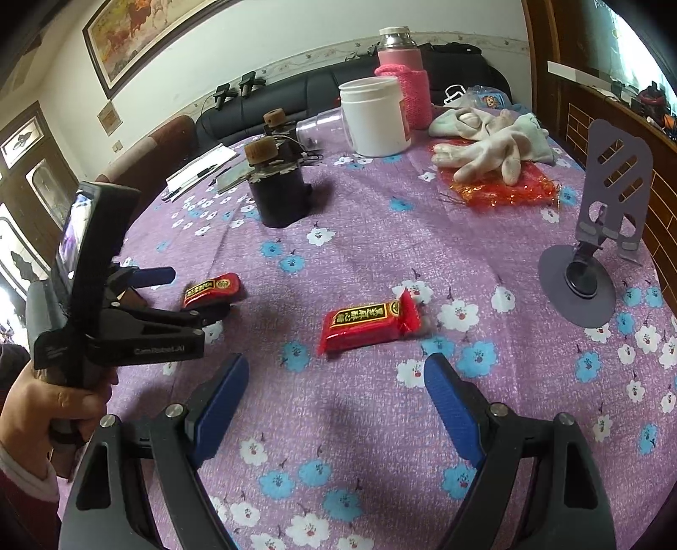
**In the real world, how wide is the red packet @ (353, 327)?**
2.6 centimeters.

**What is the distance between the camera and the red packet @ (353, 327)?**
15.7 centimeters.

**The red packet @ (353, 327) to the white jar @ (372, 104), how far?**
27.1 centimeters.

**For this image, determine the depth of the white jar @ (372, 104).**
26.2 centimeters.

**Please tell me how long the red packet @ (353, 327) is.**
6.2 centimeters.

